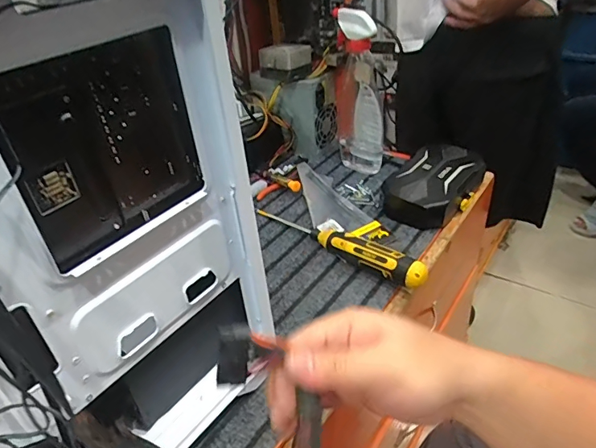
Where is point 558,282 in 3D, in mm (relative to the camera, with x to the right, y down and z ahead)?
(961, 215, 1678)

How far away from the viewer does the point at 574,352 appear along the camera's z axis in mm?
1514

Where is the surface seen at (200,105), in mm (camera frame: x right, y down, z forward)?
(-72, -88, 338)

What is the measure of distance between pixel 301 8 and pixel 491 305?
1245 mm

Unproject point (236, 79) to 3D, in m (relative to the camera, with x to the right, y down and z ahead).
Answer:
(-0.119, -0.278, 0.875)

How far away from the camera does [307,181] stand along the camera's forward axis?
2.526ft

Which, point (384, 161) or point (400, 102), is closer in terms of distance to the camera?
point (384, 161)

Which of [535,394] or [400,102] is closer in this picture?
[535,394]

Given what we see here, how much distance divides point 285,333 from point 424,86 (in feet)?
2.260

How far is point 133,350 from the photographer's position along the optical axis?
34.9 centimetres

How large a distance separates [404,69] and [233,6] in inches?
15.53

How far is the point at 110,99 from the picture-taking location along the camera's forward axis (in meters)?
0.287

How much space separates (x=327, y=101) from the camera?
865 millimetres

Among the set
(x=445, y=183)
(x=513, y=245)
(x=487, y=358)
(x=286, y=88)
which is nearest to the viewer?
(x=487, y=358)

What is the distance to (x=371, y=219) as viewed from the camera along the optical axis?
70.4 centimetres

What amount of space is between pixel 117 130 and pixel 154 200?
0.058 metres

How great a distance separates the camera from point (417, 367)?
29.8 centimetres

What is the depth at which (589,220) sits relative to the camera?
1850 mm

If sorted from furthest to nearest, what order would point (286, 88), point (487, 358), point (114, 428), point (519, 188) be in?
point (519, 188) → point (286, 88) → point (114, 428) → point (487, 358)

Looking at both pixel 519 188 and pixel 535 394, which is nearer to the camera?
pixel 535 394

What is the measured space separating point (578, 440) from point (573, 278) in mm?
1639

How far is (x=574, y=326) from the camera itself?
1538mm

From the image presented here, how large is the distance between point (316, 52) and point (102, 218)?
0.650 m
